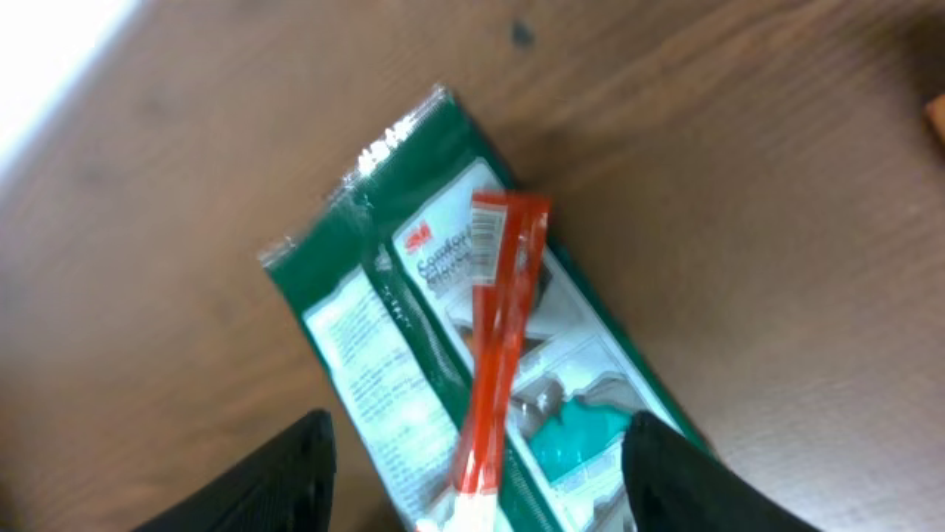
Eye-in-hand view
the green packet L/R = Left.
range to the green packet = 0.242m.
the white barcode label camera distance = 0.213m.
